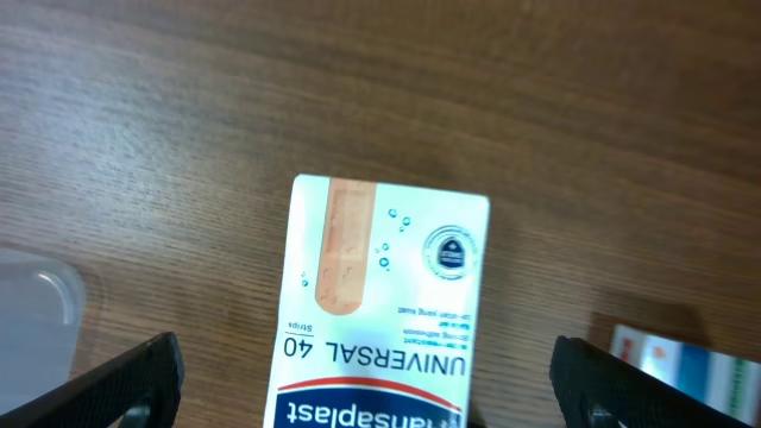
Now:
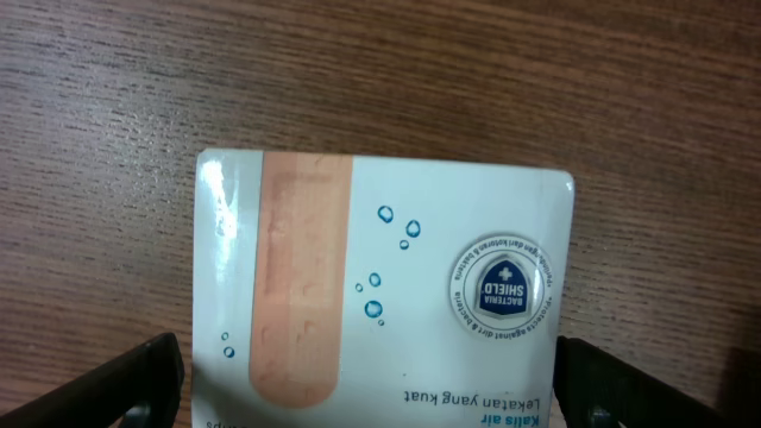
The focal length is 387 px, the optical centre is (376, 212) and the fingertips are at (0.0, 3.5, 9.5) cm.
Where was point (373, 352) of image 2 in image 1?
[382, 285]
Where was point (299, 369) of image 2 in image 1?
[342, 293]
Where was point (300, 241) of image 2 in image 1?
[347, 225]
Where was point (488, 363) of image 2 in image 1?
[443, 293]
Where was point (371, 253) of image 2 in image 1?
[384, 233]
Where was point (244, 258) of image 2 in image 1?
[316, 233]
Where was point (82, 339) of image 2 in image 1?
[186, 293]
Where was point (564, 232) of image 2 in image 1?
[483, 227]
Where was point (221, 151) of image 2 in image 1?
[308, 176]
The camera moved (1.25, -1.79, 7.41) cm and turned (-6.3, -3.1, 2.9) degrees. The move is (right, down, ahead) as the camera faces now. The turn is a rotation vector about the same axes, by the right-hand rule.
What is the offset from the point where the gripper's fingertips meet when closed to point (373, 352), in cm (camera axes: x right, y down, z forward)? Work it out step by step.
Match in image 1: (382, 285)
Lens distortion: small
Without the rotation = (382, 285) rotated by (6.3, 3.1, -2.9) degrees = (405, 241)
Disparity in y = 241 - 352 = -111 px
Pixels from centre = 241 - 212 = 29 px
Depth = (focal length * move down - pixels from centre * move ahead) / disparity = (387 * (-1.79) - 29 * 7.41) / (-111) = (-692.73 - 214.89) / (-111) = -907.62 / (-111) = 8.2 cm
Right of the camera = (x - centre x) * depth / focal length = (373 - 376) * 8.2 / 387 = -0.1 cm
Down from the camera = (y - centre y) * depth / focal length = (352 - 212) * 8.2 / 387 = 3.0 cm
Offset = (right, down, depth) - fingertips = (-0.1, 3.0, 8.2) - (0.0, 3.5, 9.5) = (-0.1, -0.5, -1.3) cm
Would the fingertips close on that exact spot? yes
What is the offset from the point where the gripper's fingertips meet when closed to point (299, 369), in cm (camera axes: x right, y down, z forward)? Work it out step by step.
Match in image 1: (342, 293)
Lens distortion: small
Without the rotation = (342, 293) rotated by (6.3, 3.1, -2.9) degrees = (366, 250)
Disparity in y = 250 - 369 = -119 px
Pixels from centre = 250 - 212 = 38 px
Depth = (focal length * move down - pixels from centre * move ahead) / disparity = (387 * (-1.79) - 38 * 7.41) / (-119) = (-692.73 - 281.58) / (-119) = -974.31 / (-119) = 8.2 cm
Right of the camera = (x - centre x) * depth / focal length = (299 - 376) * 8.2 / 387 = -1.6 cm
Down from the camera = (y - centre y) * depth / focal length = (369 - 212) * 8.2 / 387 = 3.3 cm
Offset = (right, down, depth) - fingertips = (-1.6, 3.3, 8.2) - (0.0, 3.5, 9.5) = (-1.6, -0.2, -1.3) cm
Would the fingertips close on that exact spot? yes
